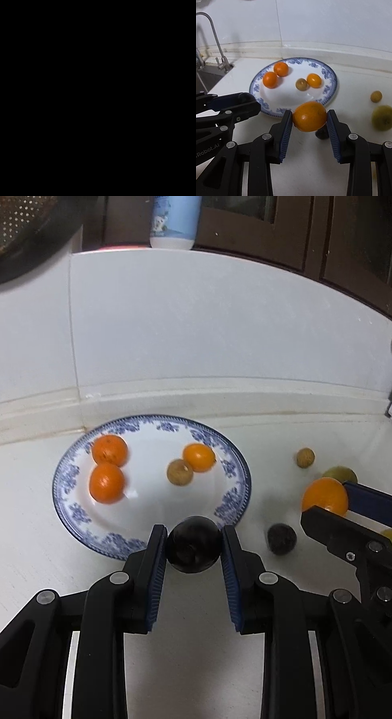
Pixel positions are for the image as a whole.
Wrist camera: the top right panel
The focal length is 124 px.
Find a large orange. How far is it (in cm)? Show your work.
Position in the image: (309, 116)
Edges: (306, 102), (313, 131)
Apparent size = √((313 − 306)² + (131 − 102)²) = 30 px
True size ≈ 2.9 cm
Distance from the camera = focal length × true size / apparent size = 124 × 2.9 / 30 = 12.0 cm
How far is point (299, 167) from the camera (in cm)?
15.5
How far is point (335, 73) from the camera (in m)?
0.33
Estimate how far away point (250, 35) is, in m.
0.40
